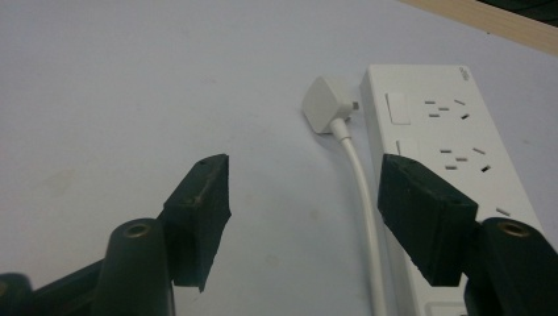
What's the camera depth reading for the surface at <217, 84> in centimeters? 26.5 cm
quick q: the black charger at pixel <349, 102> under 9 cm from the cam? Black charger not found
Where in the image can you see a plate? Not in view
